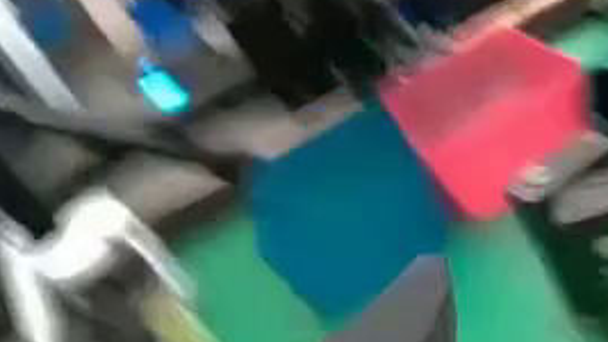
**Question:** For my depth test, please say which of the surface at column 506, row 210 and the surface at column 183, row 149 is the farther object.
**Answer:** The surface at column 183, row 149

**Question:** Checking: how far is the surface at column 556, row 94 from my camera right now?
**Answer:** 475 millimetres

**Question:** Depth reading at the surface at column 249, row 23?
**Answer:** 598 millimetres

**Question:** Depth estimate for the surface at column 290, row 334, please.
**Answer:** 518 millimetres

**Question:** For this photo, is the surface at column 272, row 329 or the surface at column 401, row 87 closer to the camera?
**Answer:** The surface at column 272, row 329

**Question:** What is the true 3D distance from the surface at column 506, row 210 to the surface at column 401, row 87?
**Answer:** 196 millimetres

